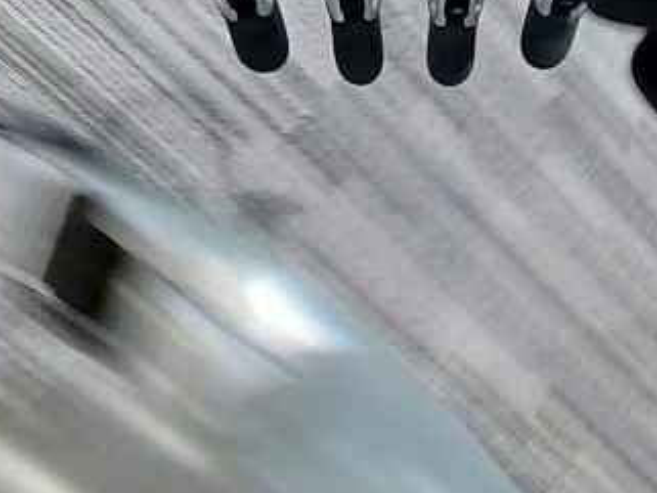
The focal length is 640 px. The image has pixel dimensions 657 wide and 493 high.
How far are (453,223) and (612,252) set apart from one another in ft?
0.613

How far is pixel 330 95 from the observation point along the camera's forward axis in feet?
2.012

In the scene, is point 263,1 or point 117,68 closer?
point 263,1

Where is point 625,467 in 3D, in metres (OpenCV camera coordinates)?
(0.327, 0.246, 0.676)

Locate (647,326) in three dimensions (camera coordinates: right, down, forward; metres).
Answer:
(0.354, 0.091, 0.669)

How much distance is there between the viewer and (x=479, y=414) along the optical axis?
652 mm

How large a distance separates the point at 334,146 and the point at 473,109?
0.147m

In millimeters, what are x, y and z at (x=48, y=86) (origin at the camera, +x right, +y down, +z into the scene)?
(-229, -135, 585)

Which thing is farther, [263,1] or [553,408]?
[553,408]

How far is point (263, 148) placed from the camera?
23.98 inches

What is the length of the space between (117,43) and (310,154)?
0.185 meters

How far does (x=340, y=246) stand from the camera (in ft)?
2.046

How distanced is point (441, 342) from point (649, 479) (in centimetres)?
29.8

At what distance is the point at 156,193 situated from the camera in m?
0.600

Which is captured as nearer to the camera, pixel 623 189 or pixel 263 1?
pixel 263 1

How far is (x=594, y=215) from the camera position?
65.4cm

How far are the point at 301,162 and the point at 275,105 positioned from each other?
0.058 meters

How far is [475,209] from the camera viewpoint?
0.637 m

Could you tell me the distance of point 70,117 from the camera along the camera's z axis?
1.930 ft

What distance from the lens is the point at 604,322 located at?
663mm

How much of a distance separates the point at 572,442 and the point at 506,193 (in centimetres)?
28.0
